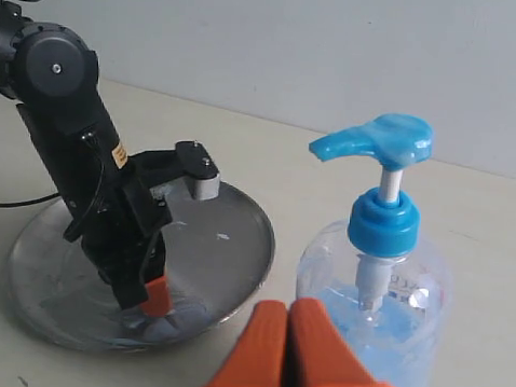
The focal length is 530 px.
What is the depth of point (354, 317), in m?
0.282
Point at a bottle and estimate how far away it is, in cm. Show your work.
Pixel: (380, 277)
Opposite edges: (304, 255), (445, 268)
Apparent size = √((445 − 304)² + (268 − 255)²) = 142 px
Actual size ≈ 7.8 cm
Depth = focal length × actual size / apparent size = 530 × 7.8 / 142 = 29.1 cm
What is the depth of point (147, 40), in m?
0.797
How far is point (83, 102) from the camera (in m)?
0.365
